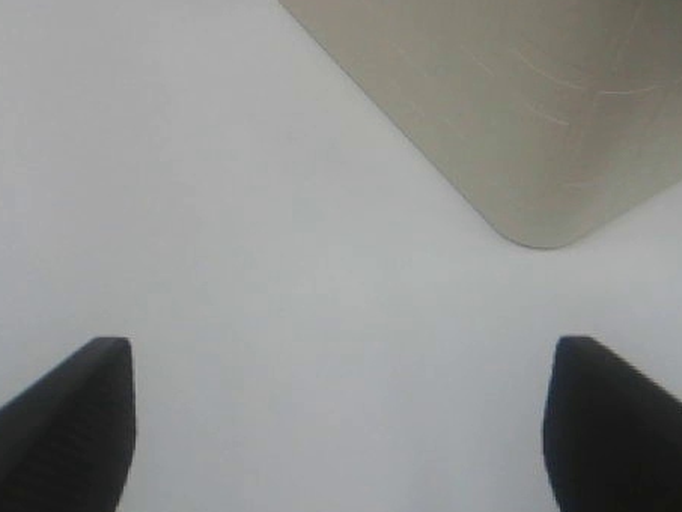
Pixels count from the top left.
What depth would a depth sensor at the camera report for the point at (611, 434)?
a) 10cm
b) 22cm
a) 10cm

Along the viewing direction, how far away is the point at (318, 268)?
a) 20cm
b) 42cm
b) 42cm

Quick one: the point at (386, 500) nearer the lens than the point at (18, 5)?
a) No
b) Yes
b) Yes

Give an estimate of the distance between the point at (554, 244) and the point at (611, 434).
a) 135cm
b) 34cm
c) 67cm
d) 270cm
b) 34cm

Which of the point at (566, 506) and the point at (453, 416) is at the front, depth-wise?
a) the point at (566, 506)
b) the point at (453, 416)
a) the point at (566, 506)

Range to the point at (554, 244)?
a) 348cm
b) 172cm
c) 85cm
d) 42cm
d) 42cm

